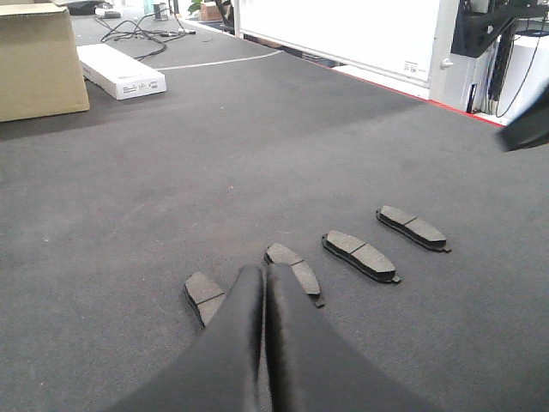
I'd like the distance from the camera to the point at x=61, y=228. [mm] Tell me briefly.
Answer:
Depth: 602 millimeters.
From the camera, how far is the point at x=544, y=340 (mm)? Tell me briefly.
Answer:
Depth: 423 millimeters.
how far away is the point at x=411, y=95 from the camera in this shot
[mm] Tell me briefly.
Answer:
I'd estimate 1118 millimeters.
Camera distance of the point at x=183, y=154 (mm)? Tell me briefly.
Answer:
817 millimeters from the camera.
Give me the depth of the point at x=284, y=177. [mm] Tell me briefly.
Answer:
Maybe 729 millimeters.
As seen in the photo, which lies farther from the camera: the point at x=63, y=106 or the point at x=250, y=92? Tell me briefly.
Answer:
the point at x=250, y=92
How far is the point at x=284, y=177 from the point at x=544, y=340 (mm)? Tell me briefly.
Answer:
My estimate is 427 millimeters.
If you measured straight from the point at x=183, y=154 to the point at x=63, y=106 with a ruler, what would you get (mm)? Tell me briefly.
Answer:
Around 407 millimeters, point to point.
